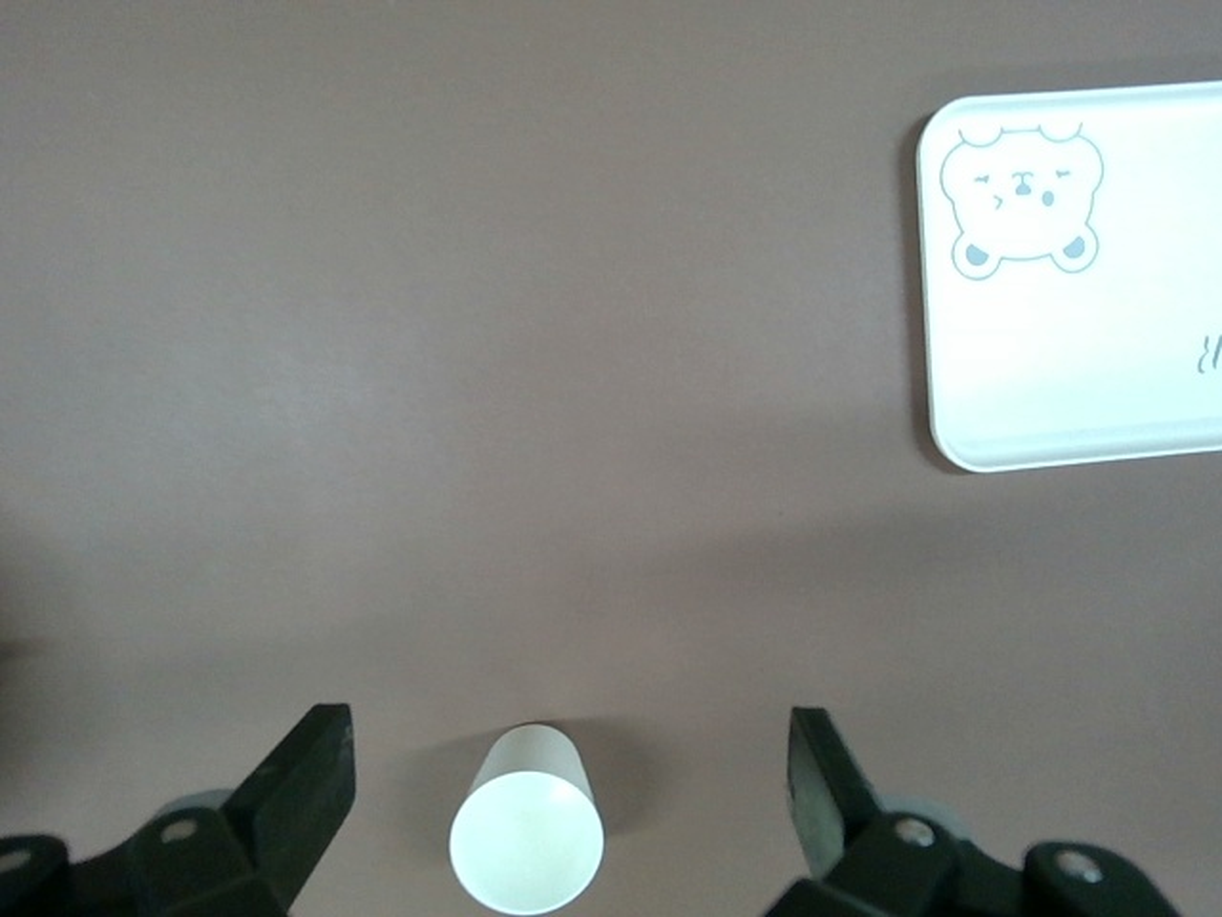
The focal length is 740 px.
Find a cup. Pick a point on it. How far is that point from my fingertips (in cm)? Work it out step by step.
Where the fingertips would meet: pixel (570, 746), depth ≈ 16.4 cm
Cup: pixel (529, 841), depth ≈ 37.4 cm
Forward = object depth − fingertip depth = 37.4 − 16.4 = 21.0 cm
Right of the fingertips ≈ -3.4 cm
Down from the fingertips ≈ 12.8 cm
Total distance = √(forward² + right² + down²) = √(21.0² + (-3.4)² + 12.8²) = 24.8 cm
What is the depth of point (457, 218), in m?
0.43
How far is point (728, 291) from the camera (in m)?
0.44
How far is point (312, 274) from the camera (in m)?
0.43
